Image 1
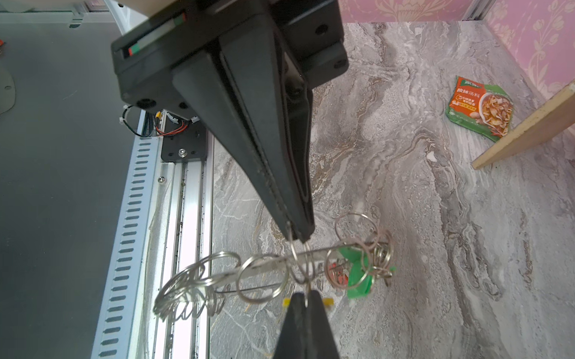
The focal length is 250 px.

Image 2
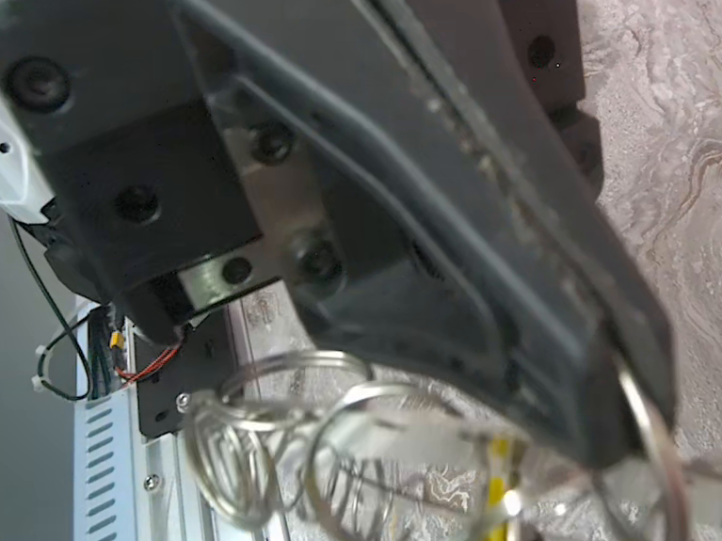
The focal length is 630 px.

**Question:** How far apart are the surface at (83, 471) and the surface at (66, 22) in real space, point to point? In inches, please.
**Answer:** 18.0 inches

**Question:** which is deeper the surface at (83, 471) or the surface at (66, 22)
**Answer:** the surface at (83, 471)

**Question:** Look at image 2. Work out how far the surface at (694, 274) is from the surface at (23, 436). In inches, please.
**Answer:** 19.6 inches

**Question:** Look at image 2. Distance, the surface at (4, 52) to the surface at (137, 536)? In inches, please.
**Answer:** 16.4 inches

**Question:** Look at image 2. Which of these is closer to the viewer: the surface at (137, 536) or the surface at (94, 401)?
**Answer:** the surface at (137, 536)

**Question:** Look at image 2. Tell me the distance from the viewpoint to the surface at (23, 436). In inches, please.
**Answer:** 21.0 inches

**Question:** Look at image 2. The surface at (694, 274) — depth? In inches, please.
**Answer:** 16.6 inches

